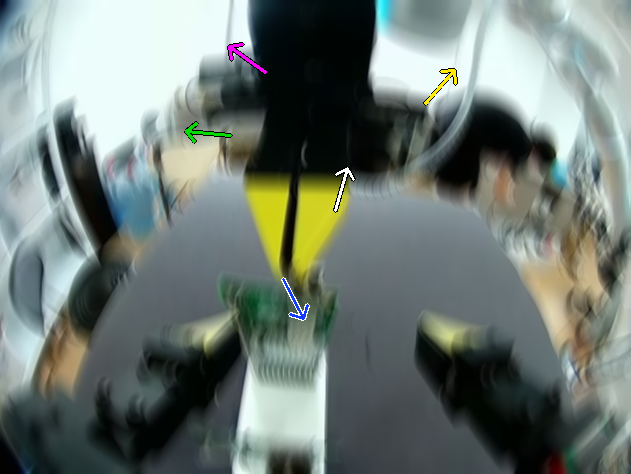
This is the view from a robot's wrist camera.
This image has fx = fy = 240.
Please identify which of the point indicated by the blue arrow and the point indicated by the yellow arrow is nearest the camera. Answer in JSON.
{"estimate": "point indicated by the blue arrow"}
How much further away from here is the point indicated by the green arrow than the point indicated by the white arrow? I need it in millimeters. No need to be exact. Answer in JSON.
{"estimate_mm": 2288}
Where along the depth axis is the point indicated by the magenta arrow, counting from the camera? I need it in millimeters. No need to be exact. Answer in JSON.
{"estimate_mm": 2191}
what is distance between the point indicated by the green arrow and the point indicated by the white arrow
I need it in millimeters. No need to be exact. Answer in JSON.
{"estimate_mm": 3008}
